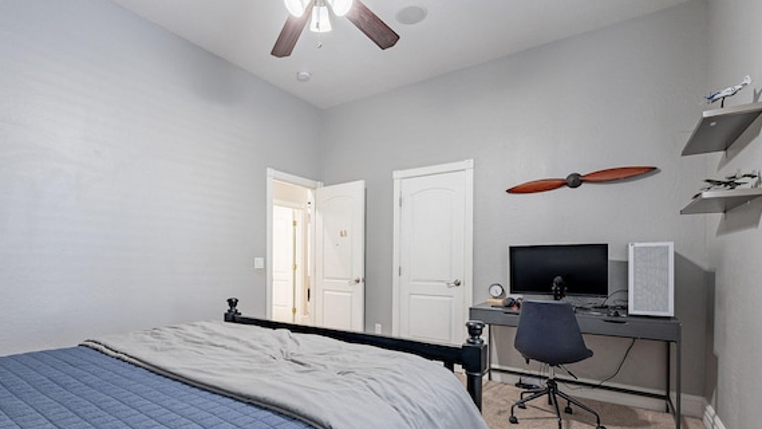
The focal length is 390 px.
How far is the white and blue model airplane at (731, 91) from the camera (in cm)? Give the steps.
Edges: (707, 102), (751, 79)
True size ≈ 24.8 cm
Apparent size = √((751 − 707)² + (102 − 79)²) = 50 px
Distance from the camera = focal length × true size ÷ apparent size = 390 × 24.8 ÷ 50 = 193.4 cm
